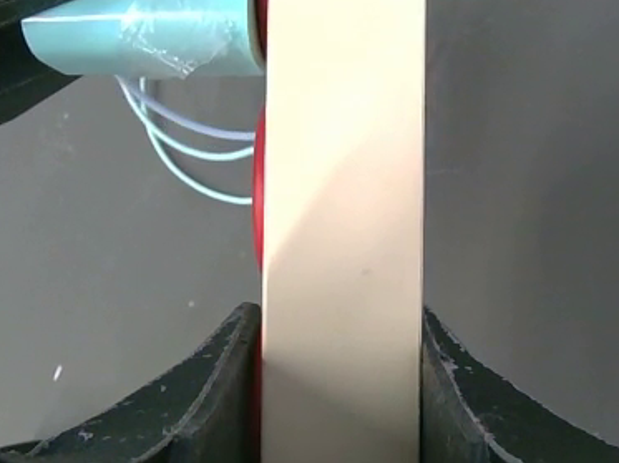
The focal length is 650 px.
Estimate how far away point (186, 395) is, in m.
0.093
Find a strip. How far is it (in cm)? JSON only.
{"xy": [341, 128], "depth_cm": 11.8}
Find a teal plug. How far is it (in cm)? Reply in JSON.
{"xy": [146, 20], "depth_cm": 12.0}
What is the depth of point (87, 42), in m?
0.121
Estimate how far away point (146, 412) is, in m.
0.088
